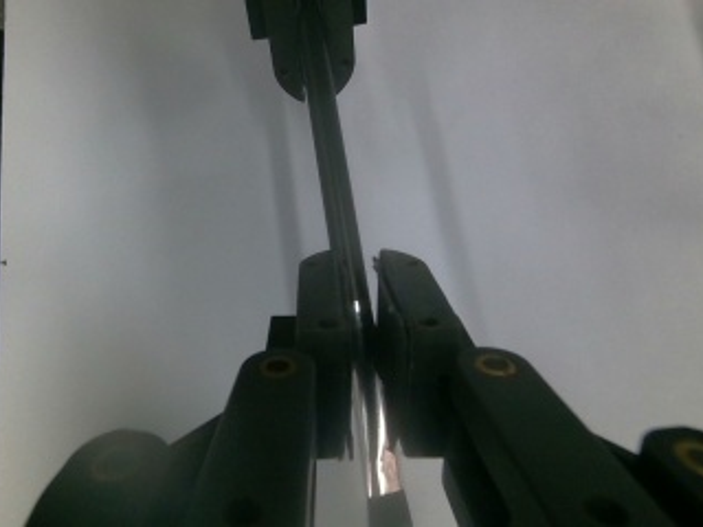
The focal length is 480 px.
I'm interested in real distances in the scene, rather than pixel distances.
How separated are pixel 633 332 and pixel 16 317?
23.2cm

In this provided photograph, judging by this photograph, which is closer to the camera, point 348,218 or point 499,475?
point 499,475

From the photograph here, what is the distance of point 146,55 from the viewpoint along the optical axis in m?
0.192

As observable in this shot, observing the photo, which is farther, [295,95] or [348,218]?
[295,95]

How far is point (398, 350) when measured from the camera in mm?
80

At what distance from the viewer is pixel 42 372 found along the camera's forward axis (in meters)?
0.172

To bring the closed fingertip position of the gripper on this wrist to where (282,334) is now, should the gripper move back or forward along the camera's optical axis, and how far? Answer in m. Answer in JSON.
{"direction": "back", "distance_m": 0.030}

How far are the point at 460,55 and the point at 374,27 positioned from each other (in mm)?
36

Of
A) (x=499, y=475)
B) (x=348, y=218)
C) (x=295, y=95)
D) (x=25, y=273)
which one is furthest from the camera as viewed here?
(x=25, y=273)

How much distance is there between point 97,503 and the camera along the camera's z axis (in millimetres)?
48

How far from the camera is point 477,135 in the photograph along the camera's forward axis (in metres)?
0.189

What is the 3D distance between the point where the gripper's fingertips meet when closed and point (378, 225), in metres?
0.075

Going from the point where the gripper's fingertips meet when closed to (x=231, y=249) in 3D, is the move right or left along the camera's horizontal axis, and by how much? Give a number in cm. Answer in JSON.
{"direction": "left", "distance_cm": 4.7}

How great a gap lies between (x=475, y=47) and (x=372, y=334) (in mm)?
150

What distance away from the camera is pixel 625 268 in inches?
7.20

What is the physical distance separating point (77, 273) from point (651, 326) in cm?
21.6

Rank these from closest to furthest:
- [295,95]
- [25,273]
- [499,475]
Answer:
[499,475] → [295,95] → [25,273]

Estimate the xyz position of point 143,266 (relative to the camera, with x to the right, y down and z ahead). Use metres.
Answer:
(-0.081, 0.001, 0.179)

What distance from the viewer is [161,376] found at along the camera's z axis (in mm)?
173

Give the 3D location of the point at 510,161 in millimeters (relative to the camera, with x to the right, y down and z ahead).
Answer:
(61, -39, 188)

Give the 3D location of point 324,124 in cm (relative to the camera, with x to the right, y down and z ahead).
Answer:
(-0.7, -3.3, 11.1)

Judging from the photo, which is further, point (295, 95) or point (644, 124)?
point (644, 124)

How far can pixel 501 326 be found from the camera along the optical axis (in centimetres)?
17.9

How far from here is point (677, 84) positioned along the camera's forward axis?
0.636 feet

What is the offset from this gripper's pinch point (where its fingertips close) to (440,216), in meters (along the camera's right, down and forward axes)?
(0.033, -0.026, 0.072)

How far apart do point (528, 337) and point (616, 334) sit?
0.103 ft

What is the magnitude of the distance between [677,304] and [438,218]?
9.1 centimetres
